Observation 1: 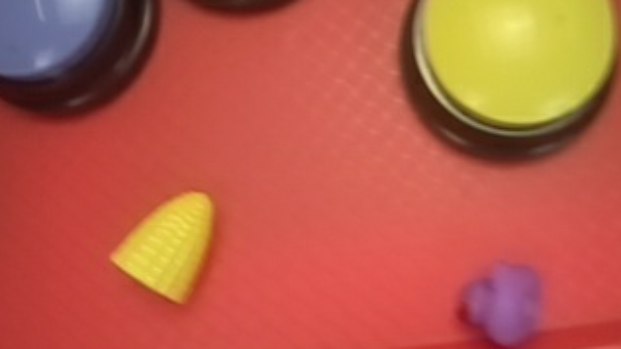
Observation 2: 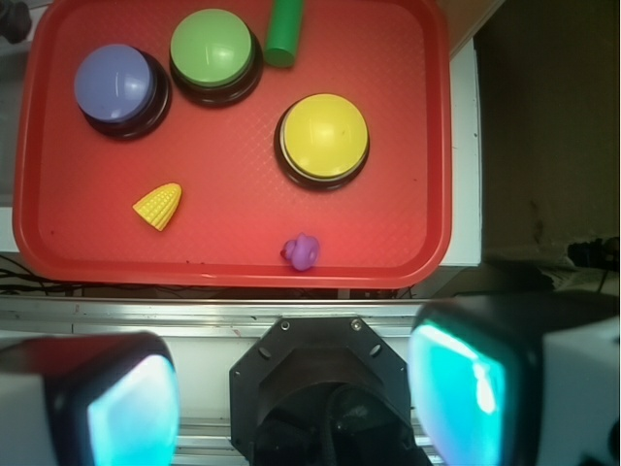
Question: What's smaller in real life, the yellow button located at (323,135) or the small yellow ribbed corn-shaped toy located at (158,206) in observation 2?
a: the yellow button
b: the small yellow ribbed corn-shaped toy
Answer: b: the small yellow ribbed corn-shaped toy

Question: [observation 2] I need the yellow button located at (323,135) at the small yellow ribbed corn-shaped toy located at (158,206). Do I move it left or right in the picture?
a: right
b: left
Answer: b: left

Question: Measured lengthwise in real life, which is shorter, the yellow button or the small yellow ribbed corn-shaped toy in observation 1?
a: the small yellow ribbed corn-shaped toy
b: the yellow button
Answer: a: the small yellow ribbed corn-shaped toy

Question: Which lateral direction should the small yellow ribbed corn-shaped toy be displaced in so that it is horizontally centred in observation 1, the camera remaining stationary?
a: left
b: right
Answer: b: right

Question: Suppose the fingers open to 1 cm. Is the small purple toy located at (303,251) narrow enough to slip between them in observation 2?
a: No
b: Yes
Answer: a: No

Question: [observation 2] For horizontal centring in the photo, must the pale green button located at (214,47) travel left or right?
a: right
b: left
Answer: a: right

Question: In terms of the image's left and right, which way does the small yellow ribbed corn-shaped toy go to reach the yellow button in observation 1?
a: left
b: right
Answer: b: right

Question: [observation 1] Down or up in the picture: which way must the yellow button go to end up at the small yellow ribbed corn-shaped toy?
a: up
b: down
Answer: b: down

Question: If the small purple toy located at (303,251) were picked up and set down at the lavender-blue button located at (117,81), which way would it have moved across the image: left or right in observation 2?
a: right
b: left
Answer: b: left

